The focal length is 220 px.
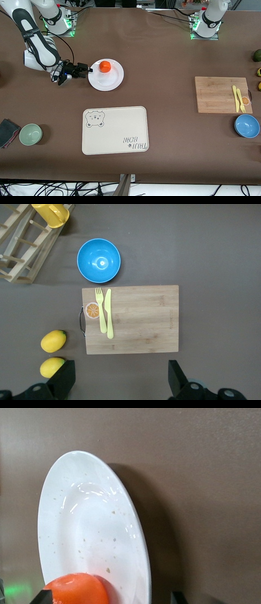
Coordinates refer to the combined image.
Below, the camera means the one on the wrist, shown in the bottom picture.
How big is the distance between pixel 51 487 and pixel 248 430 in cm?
22.3

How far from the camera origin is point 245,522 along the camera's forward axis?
0.135 meters

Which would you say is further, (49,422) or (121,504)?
(49,422)

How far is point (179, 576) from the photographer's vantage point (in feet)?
0.567

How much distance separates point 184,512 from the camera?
0.167m

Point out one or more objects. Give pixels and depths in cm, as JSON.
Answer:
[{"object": "plate", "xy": [87, 528], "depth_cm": 25.9}]

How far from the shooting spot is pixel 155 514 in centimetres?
18.9

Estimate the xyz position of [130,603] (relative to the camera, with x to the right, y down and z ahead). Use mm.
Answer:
(0, 89, 194)

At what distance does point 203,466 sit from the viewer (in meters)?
0.154

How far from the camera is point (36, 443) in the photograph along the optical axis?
394 mm

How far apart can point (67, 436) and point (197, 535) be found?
0.227 meters

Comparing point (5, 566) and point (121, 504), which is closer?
point (121, 504)

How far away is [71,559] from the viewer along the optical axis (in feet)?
0.958

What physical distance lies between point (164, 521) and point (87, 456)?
95 millimetres

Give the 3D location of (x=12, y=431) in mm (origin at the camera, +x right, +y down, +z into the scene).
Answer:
(-271, -170, 506)

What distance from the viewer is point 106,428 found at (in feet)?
0.771

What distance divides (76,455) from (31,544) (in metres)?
0.310

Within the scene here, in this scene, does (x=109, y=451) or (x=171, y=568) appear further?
(x=109, y=451)
